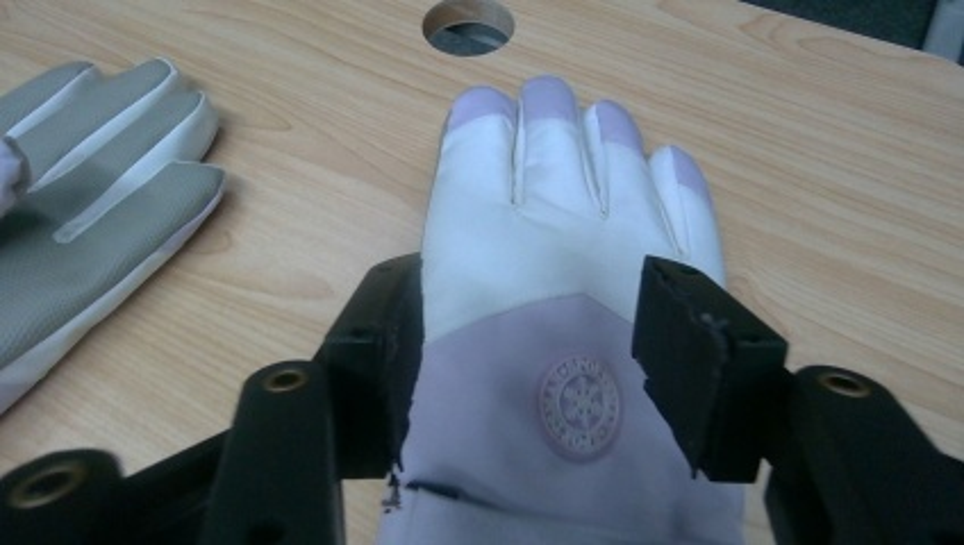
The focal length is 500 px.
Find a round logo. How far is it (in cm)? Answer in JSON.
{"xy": [580, 409], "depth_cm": 14.0}
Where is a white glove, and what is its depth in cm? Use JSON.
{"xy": [569, 228], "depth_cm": 16.2}
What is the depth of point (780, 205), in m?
0.21
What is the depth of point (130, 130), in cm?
20.7
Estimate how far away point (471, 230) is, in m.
0.17
